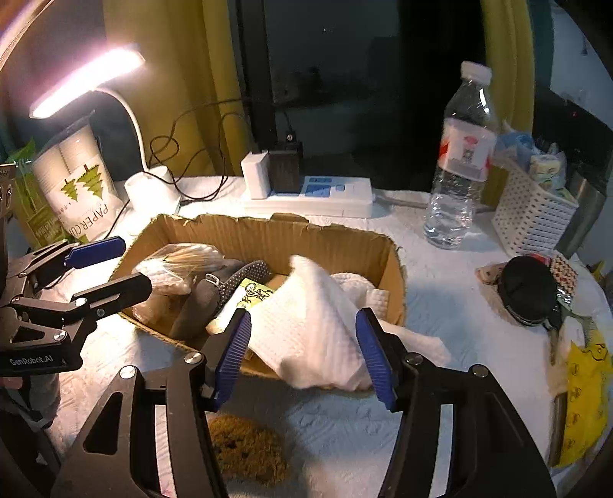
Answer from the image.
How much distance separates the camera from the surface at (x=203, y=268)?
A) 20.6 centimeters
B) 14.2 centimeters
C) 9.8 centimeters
A)
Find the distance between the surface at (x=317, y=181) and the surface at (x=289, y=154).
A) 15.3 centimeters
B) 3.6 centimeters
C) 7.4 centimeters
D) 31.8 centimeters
C)
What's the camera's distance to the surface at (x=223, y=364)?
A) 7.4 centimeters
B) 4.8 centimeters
A)
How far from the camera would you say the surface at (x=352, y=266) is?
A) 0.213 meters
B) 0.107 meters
A)
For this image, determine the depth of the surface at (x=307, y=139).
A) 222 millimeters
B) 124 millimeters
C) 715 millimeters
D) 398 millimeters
C)
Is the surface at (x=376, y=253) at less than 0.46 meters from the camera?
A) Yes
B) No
A)
